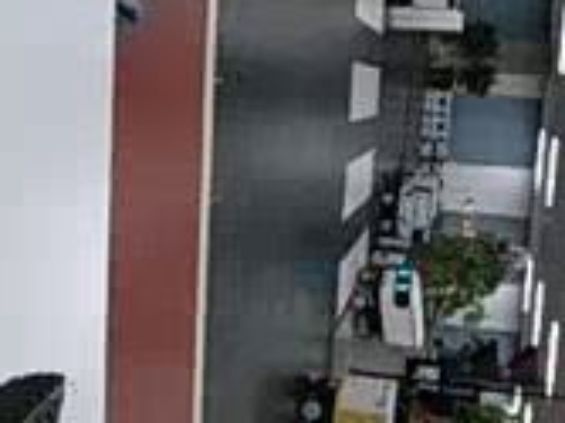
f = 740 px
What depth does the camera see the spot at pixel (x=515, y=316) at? Measured from the camera, the spot at pixel (x=515, y=316) is 1230.1 cm away.
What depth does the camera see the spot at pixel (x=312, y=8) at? Measured from the camera, the spot at pixel (x=312, y=8) is 480.5 cm away.
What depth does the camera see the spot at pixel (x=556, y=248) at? Measured from the camera, the spot at pixel (x=556, y=248) is 1050.7 cm away.
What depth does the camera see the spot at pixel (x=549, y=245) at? Measured from the camera, the spot at pixel (x=549, y=245) is 1118.5 cm away.
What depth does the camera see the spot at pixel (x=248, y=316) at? Measured from the camera, the spot at pixel (x=248, y=316) is 403.7 cm away.
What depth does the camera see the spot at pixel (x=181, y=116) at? Measured from the camera, the spot at pixel (x=181, y=116) is 288.2 cm away.
